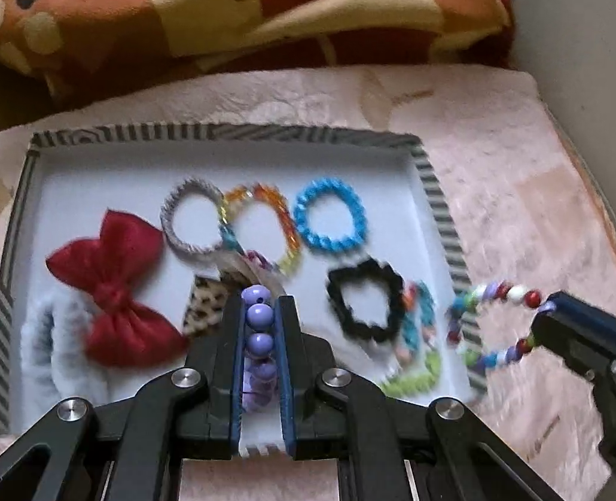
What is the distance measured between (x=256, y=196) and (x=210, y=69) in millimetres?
127

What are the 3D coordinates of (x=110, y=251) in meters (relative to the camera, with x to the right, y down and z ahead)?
(-0.127, 0.003, 0.215)

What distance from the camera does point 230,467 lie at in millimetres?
205

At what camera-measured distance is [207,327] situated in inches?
9.09

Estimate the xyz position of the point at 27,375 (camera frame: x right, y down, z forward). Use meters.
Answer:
(-0.151, 0.075, 0.153)

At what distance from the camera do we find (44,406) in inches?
6.03

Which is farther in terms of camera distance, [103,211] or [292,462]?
[103,211]

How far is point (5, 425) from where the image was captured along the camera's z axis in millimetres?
149

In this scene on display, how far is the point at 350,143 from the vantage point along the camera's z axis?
30.1 centimetres

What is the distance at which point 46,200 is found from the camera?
231 millimetres

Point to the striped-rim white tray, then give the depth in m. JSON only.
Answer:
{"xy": [434, 200], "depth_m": 0.293}

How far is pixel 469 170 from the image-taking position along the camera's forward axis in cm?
36.1

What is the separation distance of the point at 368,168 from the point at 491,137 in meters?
0.201

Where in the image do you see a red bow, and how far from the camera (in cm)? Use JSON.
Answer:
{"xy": [118, 290], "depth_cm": 20.8}

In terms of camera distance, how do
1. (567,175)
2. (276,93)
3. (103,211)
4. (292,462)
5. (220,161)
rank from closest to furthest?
(292,462) < (103,211) < (220,161) < (276,93) < (567,175)

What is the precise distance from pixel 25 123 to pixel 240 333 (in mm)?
327

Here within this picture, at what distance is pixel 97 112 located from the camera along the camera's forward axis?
25.0 cm

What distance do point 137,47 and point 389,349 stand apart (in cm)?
30.3

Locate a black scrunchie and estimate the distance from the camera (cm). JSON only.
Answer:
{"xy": [365, 308], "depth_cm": 26.9}

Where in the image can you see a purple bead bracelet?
(259, 344)

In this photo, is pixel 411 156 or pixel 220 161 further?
pixel 411 156
